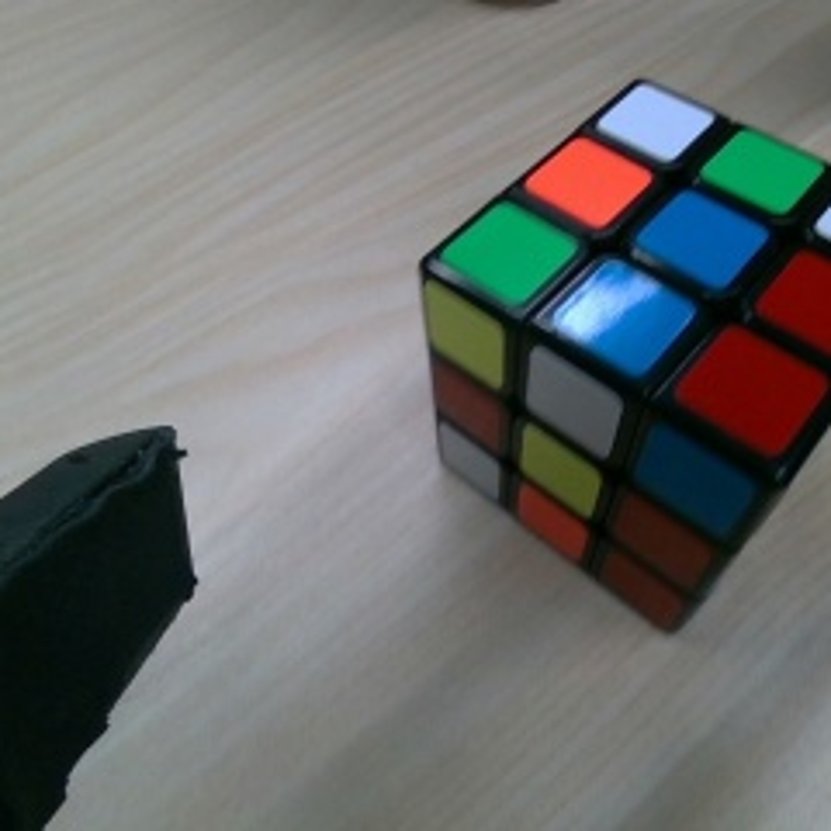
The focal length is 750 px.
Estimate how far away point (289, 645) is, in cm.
13.2
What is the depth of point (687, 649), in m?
0.131
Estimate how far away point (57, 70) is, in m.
0.223
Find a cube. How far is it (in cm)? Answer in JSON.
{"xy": [669, 296], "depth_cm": 9.9}
